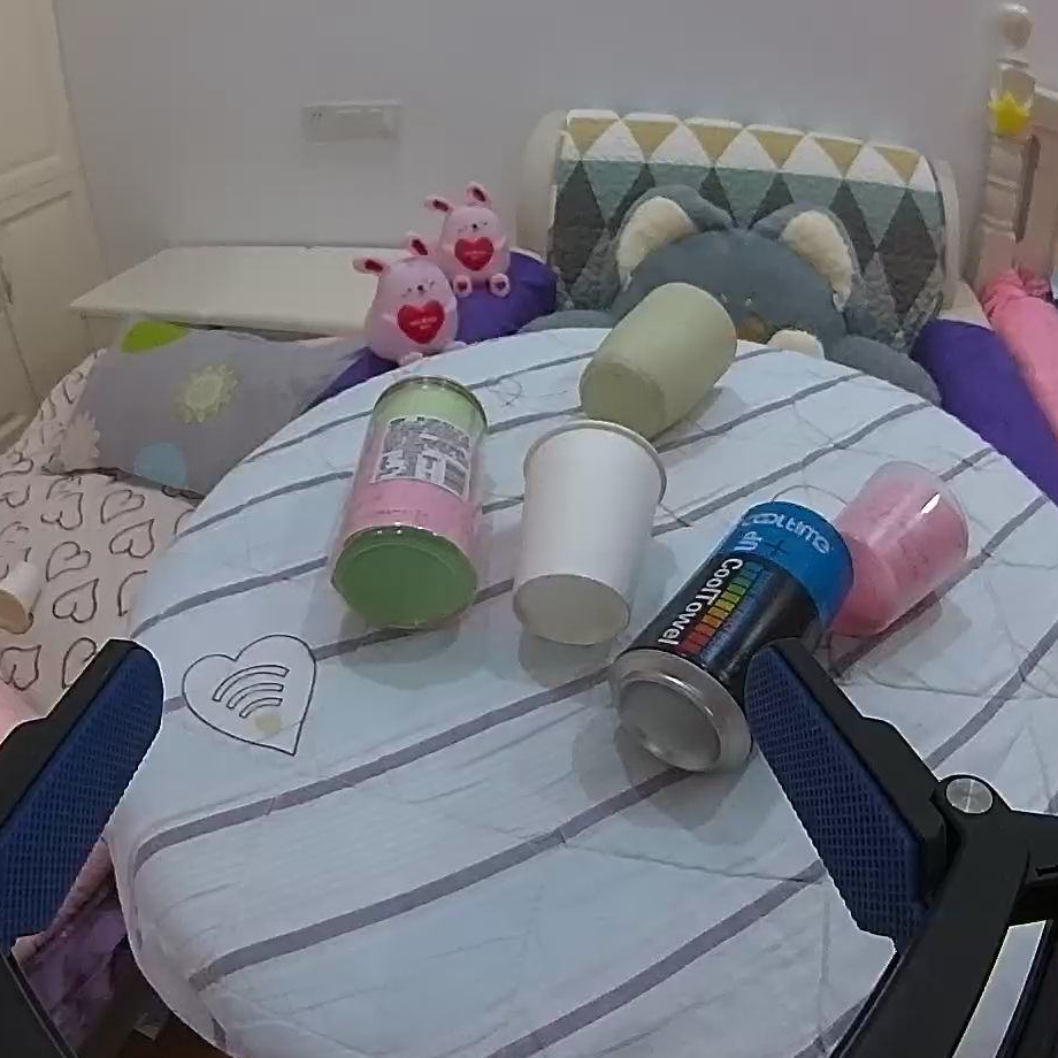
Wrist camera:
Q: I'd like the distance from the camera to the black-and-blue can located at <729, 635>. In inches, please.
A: The camera is 9.2 in from the black-and-blue can located at <729, 635>.
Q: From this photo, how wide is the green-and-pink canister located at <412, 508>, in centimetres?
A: About 6.1 cm across.
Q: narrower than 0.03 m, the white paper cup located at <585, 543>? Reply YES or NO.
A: NO
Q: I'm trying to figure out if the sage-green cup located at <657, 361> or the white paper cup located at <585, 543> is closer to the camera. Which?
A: The white paper cup sits closer.
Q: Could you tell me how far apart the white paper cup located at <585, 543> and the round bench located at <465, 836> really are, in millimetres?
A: 130 mm
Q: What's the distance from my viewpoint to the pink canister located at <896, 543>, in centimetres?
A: Looks like 26.8 cm.
